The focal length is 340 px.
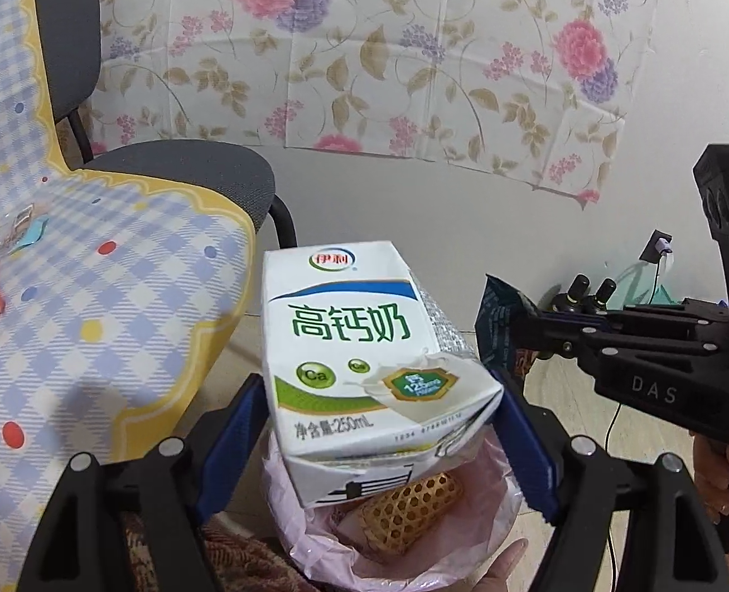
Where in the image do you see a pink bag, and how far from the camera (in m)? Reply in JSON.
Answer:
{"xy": [322, 545], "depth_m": 0.242}

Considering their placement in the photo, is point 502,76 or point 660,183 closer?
point 502,76

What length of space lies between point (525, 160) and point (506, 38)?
8.59 inches

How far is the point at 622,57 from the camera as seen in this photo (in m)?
0.357

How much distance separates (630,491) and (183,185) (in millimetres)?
337

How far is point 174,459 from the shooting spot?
2.54 inches

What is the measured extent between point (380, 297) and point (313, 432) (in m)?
0.066

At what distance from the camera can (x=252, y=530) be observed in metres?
0.453

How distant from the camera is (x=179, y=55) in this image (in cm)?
39.1

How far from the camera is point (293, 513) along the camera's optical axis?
10.09 inches

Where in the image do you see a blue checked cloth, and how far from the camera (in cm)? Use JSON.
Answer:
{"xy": [99, 305], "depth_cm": 16.1}

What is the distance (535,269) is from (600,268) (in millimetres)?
187

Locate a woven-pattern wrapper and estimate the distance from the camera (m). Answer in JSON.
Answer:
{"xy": [411, 512], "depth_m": 0.376}

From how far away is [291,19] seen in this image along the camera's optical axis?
37.2 cm

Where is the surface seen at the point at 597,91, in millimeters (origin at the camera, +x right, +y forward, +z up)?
(400, 412, 354)

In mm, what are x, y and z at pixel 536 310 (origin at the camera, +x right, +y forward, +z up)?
(93, 170, -8)

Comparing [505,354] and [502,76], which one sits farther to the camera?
[502,76]

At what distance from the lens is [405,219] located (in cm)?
60.8

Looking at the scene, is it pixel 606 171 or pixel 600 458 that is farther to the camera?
pixel 606 171

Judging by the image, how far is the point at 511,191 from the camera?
562 millimetres
